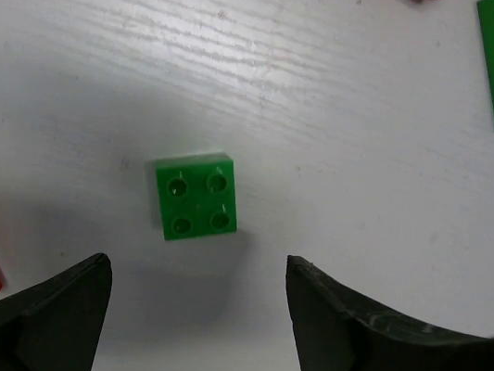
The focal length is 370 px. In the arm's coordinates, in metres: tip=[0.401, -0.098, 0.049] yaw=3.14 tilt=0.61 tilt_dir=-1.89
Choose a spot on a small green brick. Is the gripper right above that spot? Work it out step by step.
Small green brick: at (195, 184)
Where the gripper would land: (184, 233)
Offset right in the picture ≈ 0.002 m
Offset up in the picture ≈ 0.030 m
Picture right, in the arm's axes = (cos(yaw), sin(yaw)) = (cos(3.14), sin(3.14)) = (-1.000, 0.002)
Picture up, in the arm's axes = (-sin(yaw), cos(yaw)) = (-0.002, -1.000)
Move = offset right × picture right + offset up × picture up = 0.002 × (-1.000, 0.002) + 0.030 × (-0.002, -1.000) = (-0.002, -0.030) m
Target = tip + move = (0.401, -0.098) + (-0.002, -0.030) = (0.399, -0.128) m
Length of the move = √((-0.002)² + (-0.030)²) = 0.030 m
Lined up (within 0.02 m)? 0.030 ≥ 0.02, so no
